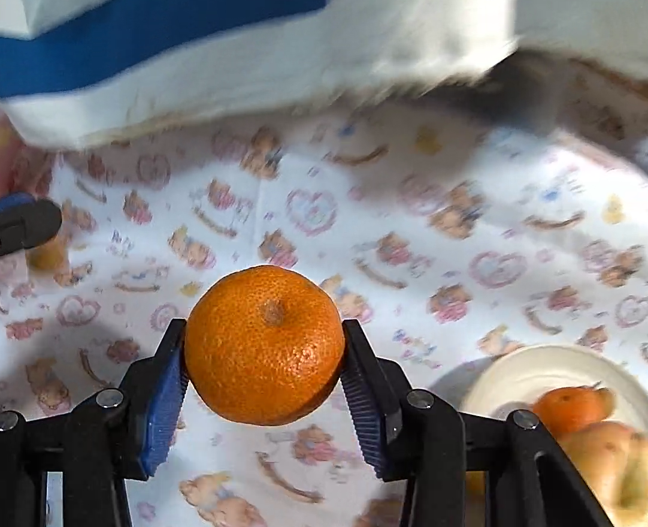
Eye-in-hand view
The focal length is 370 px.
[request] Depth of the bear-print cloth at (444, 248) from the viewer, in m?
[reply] 0.227
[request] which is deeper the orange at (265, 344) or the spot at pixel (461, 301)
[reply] spot at pixel (461, 301)
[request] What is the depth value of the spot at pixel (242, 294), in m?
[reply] 0.104
